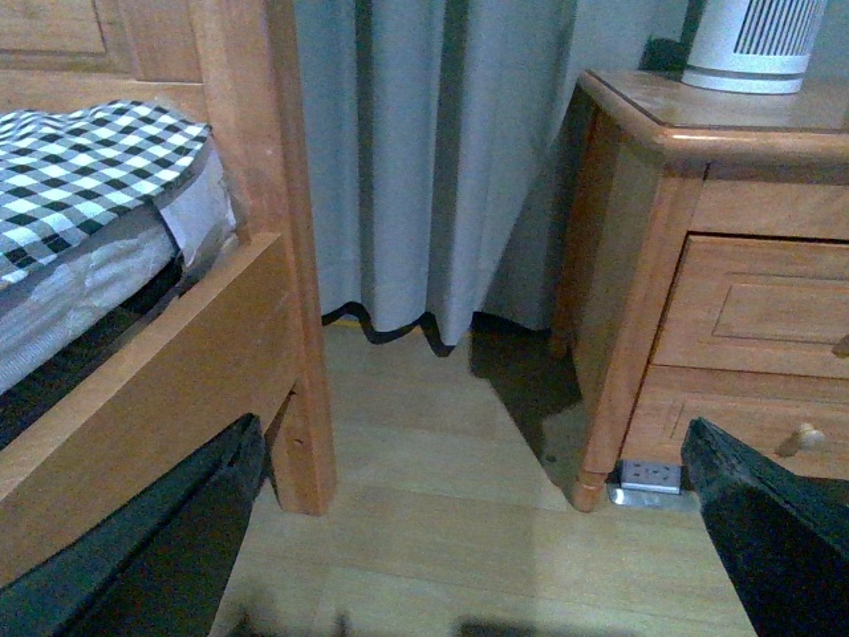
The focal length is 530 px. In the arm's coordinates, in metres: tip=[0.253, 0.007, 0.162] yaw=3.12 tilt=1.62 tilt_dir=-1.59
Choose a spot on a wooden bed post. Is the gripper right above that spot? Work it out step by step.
Wooden bed post: at (287, 239)
Going straight down, the gripper lands: below the image
Error right in the image ≈ -0.129 m
Error up in the image ≈ 0.375 m
Image right, in the arm's axes = (cos(yaw), sin(yaw)) = (cos(3.12), sin(3.12)) = (-1.000, 0.022)
Image up, in the arm's axes = (-sin(yaw), cos(yaw)) = (-0.022, -1.000)
Move = error right · image right + error up · image up = -0.129 · (-1.000, 0.022) + 0.375 · (-0.022, -1.000) = (0.121, -0.378) m
Target = tip + move = (0.253, 0.007) + (0.121, -0.378) = (0.374, -0.371) m
Length of the move = √(0.121² + (-0.378)²) = 0.397 m
Lined up (within 0.02 m)? 0.397 ≥ 0.02, so no
